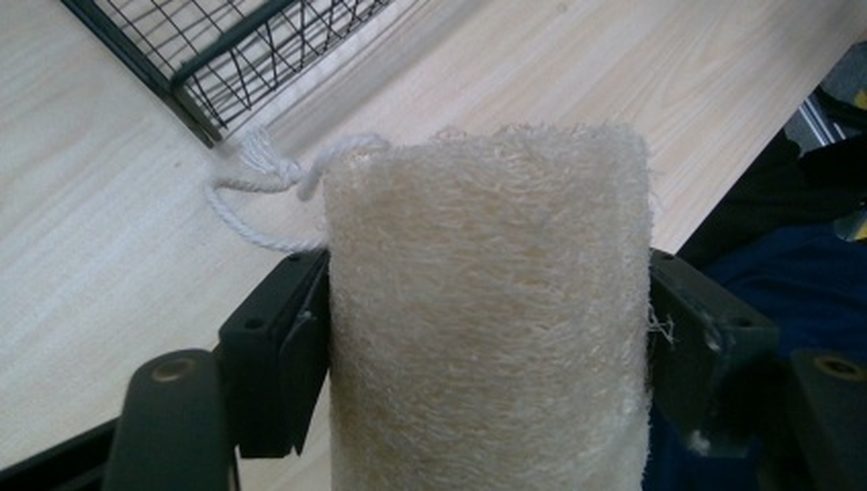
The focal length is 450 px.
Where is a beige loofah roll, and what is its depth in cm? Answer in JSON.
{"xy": [491, 228], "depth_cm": 6.4}
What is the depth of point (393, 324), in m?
0.070
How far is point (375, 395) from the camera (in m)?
0.074
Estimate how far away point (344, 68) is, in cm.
20.4
